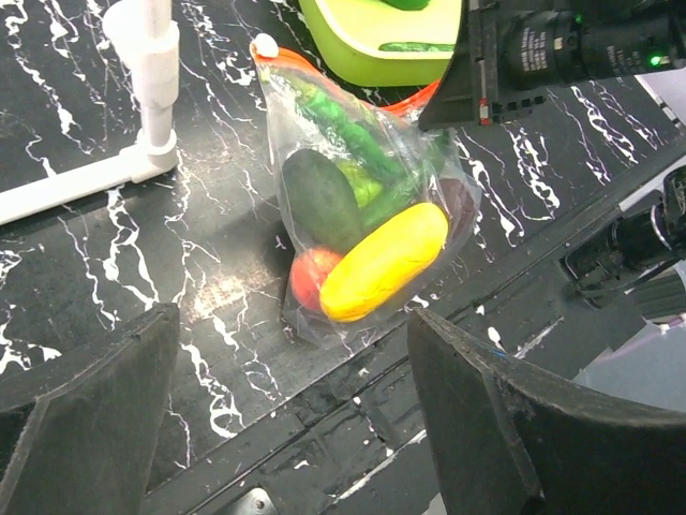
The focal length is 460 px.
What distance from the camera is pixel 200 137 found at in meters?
0.471

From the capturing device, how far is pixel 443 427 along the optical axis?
0.118 m

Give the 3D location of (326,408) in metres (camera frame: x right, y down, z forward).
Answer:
(-0.016, 0.139, 0.428)

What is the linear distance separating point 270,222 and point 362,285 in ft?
0.496

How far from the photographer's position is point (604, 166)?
2.076 ft

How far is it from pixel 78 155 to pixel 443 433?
17.36 inches

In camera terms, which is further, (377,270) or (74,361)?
(377,270)

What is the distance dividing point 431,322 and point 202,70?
0.464 m

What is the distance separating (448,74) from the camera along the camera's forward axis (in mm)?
401

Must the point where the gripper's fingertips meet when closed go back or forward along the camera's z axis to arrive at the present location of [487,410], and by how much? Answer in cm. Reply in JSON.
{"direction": "back", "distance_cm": 5.7}

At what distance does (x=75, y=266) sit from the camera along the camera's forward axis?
1.292 feet

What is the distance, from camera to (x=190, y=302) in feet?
1.366

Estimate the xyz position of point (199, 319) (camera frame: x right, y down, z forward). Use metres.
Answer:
(-0.132, 0.057, 0.414)

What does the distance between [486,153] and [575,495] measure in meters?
0.555

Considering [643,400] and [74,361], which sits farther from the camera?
[643,400]

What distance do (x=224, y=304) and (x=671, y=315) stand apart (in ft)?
1.718

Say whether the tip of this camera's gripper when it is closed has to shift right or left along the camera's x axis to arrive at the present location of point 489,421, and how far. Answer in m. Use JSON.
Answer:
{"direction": "right", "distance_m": 0.045}

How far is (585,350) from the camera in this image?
0.531 metres

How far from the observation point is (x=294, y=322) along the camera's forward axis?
0.429 m

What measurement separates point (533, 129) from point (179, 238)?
0.462 metres

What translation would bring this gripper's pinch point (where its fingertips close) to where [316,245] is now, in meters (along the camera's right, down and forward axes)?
(-0.005, -0.029, 0.224)

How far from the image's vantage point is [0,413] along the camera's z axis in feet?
0.201

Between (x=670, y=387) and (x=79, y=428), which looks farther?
(x=670, y=387)

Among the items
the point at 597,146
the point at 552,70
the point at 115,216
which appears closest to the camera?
the point at 552,70

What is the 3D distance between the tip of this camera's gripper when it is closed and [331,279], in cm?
22.2

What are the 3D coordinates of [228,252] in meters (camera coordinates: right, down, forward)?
(-0.111, -0.005, 0.442)

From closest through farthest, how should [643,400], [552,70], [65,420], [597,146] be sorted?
1. [65,420]
2. [552,70]
3. [643,400]
4. [597,146]
